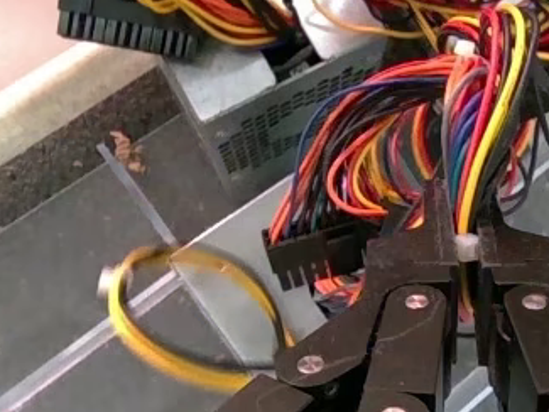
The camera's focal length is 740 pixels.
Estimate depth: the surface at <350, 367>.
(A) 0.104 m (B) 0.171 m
(A)
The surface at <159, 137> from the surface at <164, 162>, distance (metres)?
0.015 m
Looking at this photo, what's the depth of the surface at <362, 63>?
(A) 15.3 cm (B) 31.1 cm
(B)
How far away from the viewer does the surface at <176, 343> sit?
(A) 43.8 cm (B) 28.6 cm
(A)
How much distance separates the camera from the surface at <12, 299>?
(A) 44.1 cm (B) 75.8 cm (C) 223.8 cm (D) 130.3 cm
(A)
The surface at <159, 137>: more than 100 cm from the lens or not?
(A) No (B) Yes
(A)
